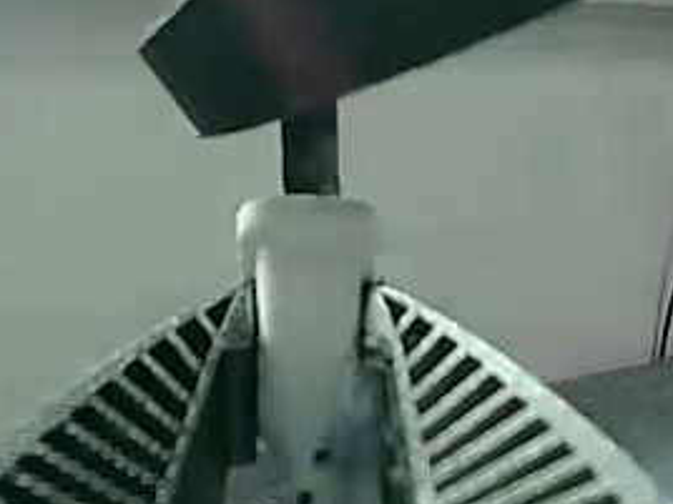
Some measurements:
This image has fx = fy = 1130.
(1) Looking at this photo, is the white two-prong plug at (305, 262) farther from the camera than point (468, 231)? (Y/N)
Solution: N
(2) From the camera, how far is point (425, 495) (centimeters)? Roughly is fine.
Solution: Its depth is about 10cm.
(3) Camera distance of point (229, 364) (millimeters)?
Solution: 124mm.
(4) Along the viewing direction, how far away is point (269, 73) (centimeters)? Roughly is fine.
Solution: Depth: 11cm.
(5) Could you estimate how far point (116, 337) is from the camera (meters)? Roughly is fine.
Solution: Its depth is about 0.53m.
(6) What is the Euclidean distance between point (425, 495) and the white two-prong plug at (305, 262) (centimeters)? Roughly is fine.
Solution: The distance is about 4cm.
